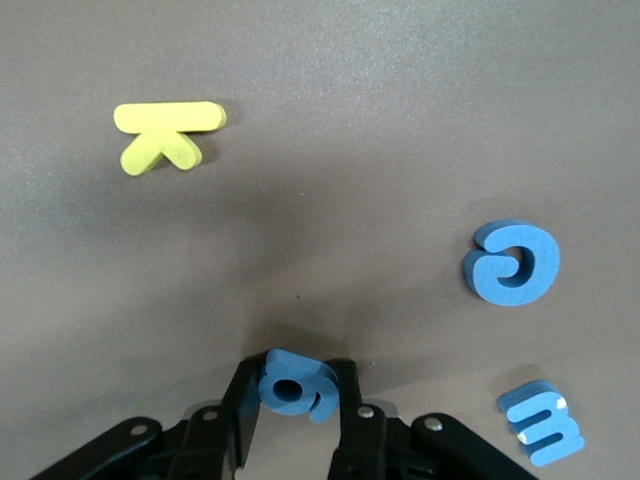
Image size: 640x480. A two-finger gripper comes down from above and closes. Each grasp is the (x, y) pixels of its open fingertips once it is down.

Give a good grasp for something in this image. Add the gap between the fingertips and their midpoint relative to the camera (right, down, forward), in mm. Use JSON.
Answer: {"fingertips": [[462, 316], [559, 202]], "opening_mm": 54, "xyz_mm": [70, 8, 143]}

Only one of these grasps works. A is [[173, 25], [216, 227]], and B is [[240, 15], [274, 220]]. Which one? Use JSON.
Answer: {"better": "A", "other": "misses"}

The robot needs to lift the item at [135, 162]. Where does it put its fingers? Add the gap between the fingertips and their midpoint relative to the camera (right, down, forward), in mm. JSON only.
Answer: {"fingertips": [[169, 68], [184, 204]], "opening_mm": 44, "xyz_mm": [-48, -34, 128]}

